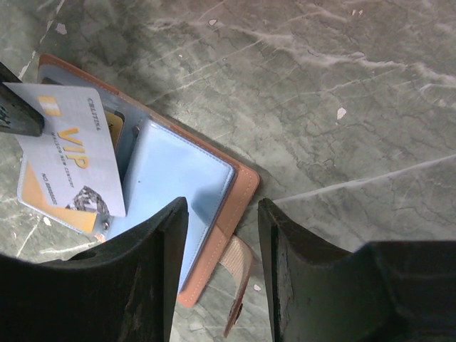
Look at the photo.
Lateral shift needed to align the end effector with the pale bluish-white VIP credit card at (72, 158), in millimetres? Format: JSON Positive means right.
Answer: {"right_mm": -88}
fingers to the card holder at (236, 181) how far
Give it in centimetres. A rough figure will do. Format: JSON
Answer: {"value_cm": 1}
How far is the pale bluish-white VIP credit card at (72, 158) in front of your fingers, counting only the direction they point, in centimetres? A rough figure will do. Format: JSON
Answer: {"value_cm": 2}
